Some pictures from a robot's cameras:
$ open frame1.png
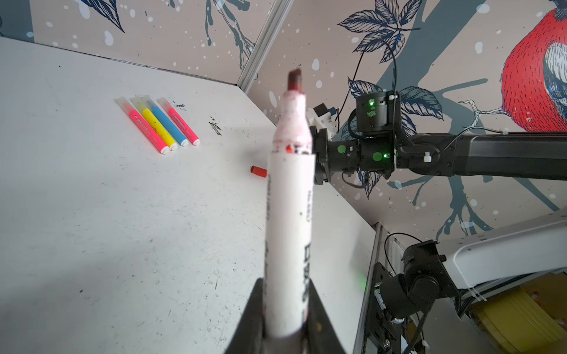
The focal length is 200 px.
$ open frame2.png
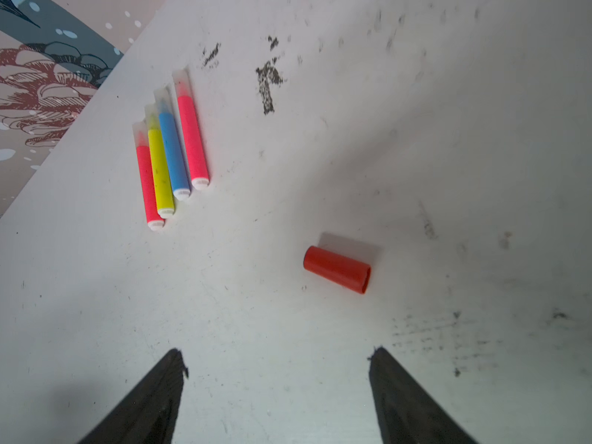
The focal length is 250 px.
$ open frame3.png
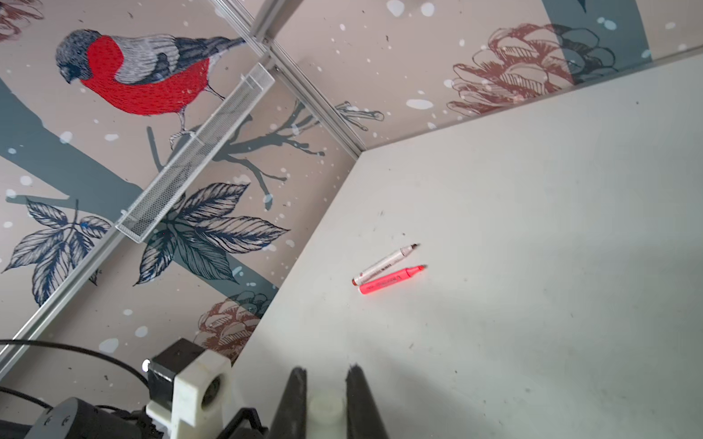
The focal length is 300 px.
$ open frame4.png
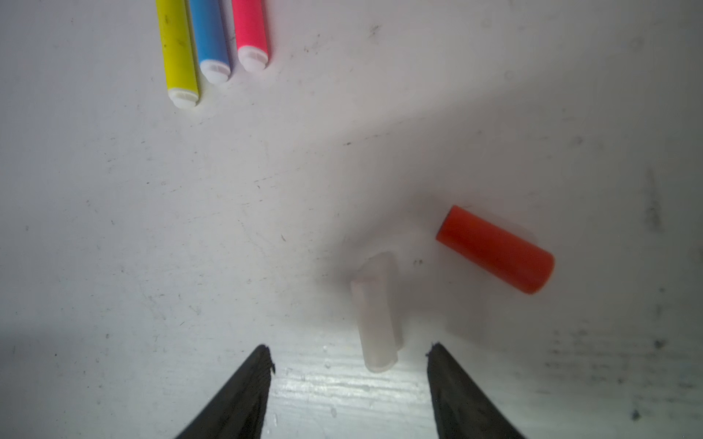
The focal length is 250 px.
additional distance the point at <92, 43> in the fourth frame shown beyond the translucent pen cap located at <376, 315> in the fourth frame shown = 7 cm
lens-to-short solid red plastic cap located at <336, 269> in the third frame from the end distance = 15 cm
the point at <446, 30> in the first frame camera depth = 50 cm
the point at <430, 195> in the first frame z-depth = 60 cm
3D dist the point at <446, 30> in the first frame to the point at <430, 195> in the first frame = 41 cm
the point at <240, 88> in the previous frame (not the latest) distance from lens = 69 cm
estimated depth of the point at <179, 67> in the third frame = 67 cm
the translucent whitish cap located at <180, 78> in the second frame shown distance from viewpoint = 25 cm
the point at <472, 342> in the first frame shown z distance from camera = 51 cm
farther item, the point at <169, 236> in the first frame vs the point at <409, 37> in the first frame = The point at <409, 37> in the first frame
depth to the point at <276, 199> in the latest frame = 14 cm
